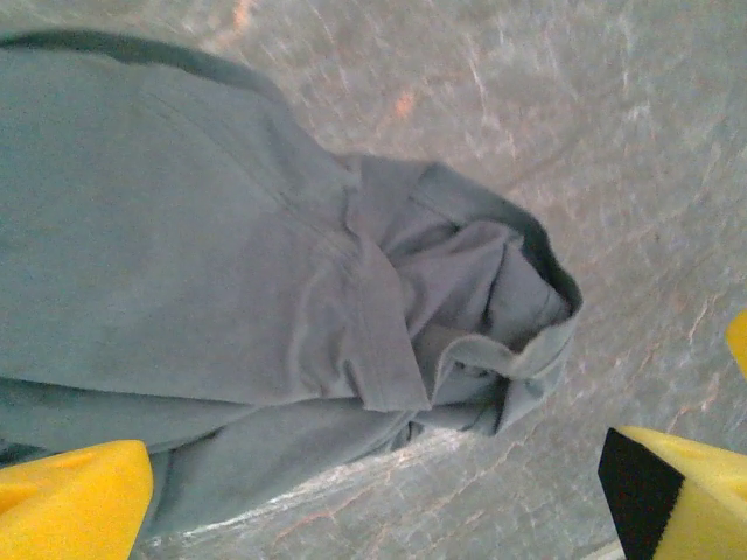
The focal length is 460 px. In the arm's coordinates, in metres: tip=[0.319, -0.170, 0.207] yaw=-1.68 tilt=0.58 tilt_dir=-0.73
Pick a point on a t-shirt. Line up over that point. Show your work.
T-shirt: pixel (210, 235)
Where the gripper would land: (272, 354)
Offset right in the picture ≈ -0.030 m
Offset up in the picture ≈ 0.061 m
Picture right, in the arm's axes = (cos(yaw), sin(yaw)) = (cos(-1.68), sin(-1.68)) = (-0.109, -0.994)
Picture up, in the arm's axes = (-sin(yaw), cos(yaw)) = (0.994, -0.109)
Move = offset right · picture right + offset up · picture up = -0.030 · (-0.109, -0.994) + 0.061 · (0.994, -0.109) = (0.064, 0.023) m
Target = tip + move = (0.319, -0.170) + (0.064, 0.023) = (0.383, -0.147) m
Distance to move = √(0.064² + 0.023²) = 0.068 m
Already lined up (within 0.02 m)? 0.068 ≥ 0.02, so no
